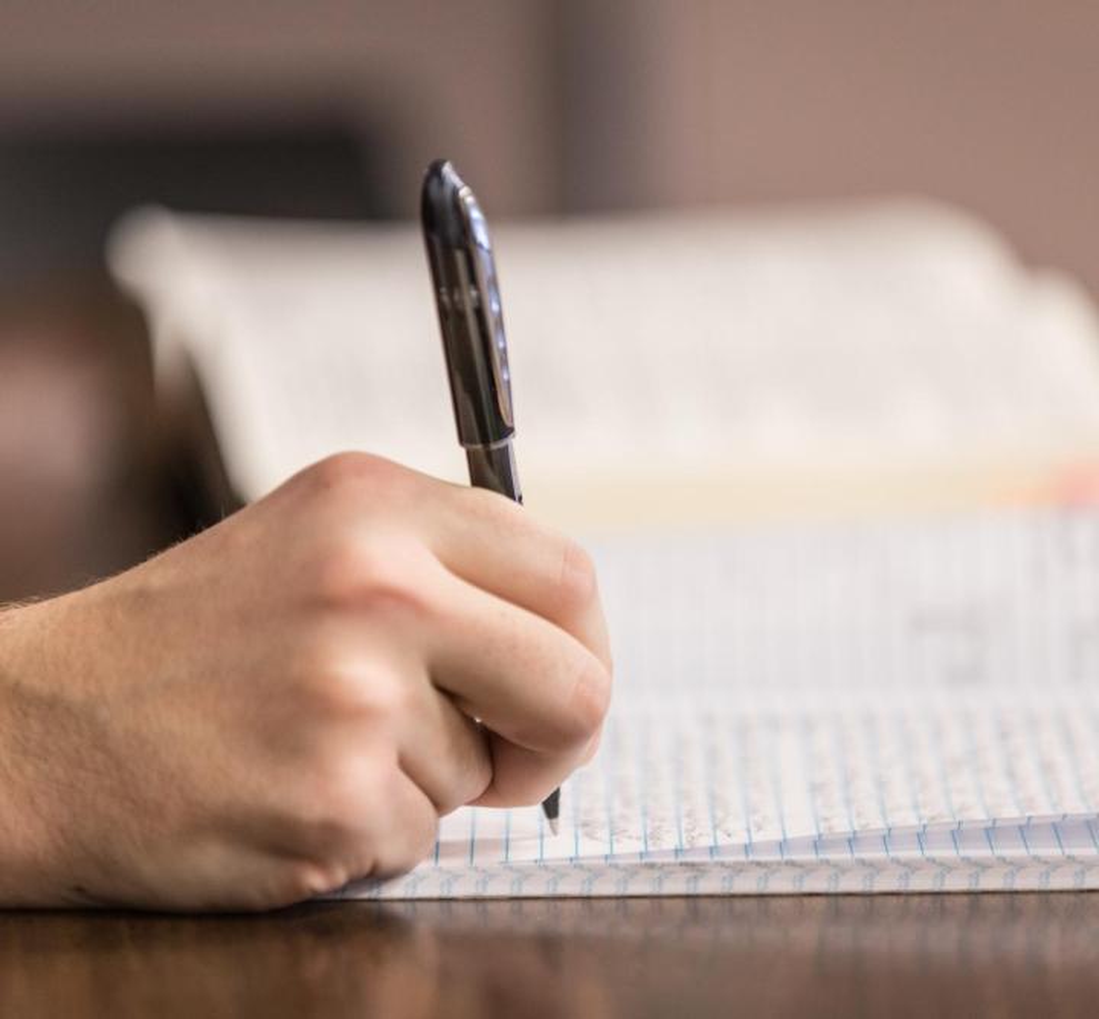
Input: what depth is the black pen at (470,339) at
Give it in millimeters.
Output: 565mm.
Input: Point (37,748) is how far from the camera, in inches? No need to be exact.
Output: 22in.
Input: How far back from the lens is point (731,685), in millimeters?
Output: 715mm.
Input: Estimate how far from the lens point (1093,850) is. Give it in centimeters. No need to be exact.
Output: 56cm.
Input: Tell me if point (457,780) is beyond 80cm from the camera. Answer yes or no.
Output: No.
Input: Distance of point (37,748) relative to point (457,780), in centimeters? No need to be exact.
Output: 8cm.
